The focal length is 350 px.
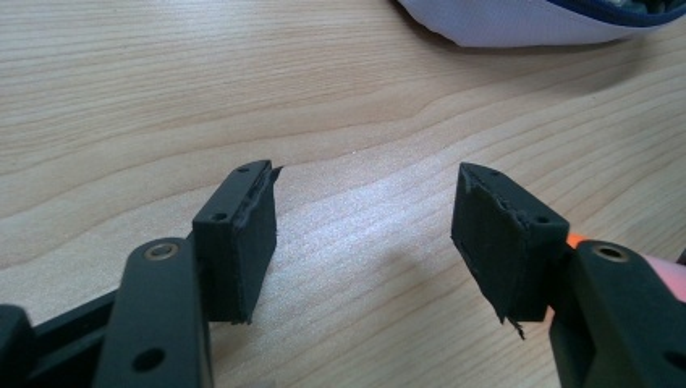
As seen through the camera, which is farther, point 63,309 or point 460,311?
point 460,311

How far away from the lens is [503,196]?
0.249 ft

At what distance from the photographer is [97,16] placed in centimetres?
13.1

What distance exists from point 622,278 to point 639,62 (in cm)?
24.3

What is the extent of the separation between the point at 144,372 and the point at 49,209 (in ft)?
0.26

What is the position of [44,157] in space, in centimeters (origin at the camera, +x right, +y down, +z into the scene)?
(-8.6, -1.1, 10.1)

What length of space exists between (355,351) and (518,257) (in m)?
0.05

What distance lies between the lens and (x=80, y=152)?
104 millimetres

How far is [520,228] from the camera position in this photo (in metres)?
0.07

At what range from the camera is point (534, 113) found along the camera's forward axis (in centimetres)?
17.1

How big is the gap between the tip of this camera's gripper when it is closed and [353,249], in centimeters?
2.3

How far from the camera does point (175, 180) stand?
0.353ft

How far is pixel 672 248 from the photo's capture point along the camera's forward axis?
0.489 feet

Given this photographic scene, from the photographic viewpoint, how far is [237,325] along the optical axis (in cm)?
9.2

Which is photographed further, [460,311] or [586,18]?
[586,18]

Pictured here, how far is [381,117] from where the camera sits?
14.3 centimetres

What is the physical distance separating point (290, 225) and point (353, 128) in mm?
49

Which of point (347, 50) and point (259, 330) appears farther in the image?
point (347, 50)

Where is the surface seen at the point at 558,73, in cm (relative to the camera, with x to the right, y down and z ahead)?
(12.1, -6.8, 19.6)

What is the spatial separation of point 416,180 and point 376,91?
0.04 m

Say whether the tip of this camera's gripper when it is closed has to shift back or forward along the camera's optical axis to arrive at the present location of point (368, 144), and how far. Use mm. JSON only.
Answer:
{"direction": "forward", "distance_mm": 27}

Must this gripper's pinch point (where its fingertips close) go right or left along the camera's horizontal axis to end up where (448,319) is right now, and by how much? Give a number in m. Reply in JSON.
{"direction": "right", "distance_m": 0.028}

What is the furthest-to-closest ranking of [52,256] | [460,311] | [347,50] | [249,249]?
1. [347,50]
2. [460,311]
3. [52,256]
4. [249,249]

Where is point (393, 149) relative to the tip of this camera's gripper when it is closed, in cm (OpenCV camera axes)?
(1.5, -1.3, 2.9)

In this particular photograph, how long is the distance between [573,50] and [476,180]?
188 millimetres

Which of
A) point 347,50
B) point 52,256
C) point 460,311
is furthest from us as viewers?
point 347,50

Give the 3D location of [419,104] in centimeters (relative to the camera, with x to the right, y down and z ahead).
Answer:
(3.3, -3.9, 15.3)
